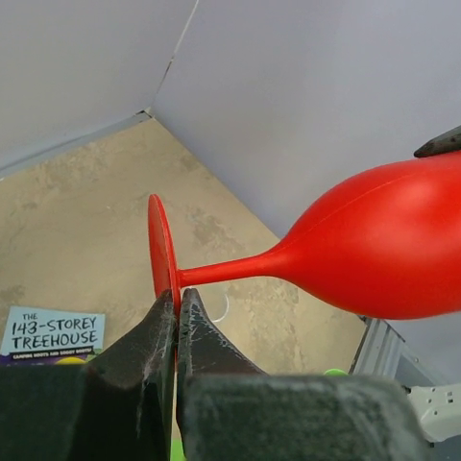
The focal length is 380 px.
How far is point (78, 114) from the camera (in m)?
0.729
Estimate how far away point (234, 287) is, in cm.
73.7
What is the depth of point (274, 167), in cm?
83.5
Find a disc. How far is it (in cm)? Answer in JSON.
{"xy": [167, 261], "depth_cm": 15.0}
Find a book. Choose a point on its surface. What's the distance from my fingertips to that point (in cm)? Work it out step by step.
Where the fingertips would meet: at (180, 296), depth ≈ 14.8 cm
Book: at (40, 336), depth ≈ 50.8 cm
Ahead = object depth - fingertip depth = 50.8 - 14.8 = 36.0 cm
Right of the fingertips ≈ -21.0 cm
Down from the fingertips ≈ 11.6 cm
Straight-line distance = sqrt(ahead^2 + right^2 + down^2) = sqrt(36.0^2 + (-21.0)^2 + 11.6^2) = 43.3 cm
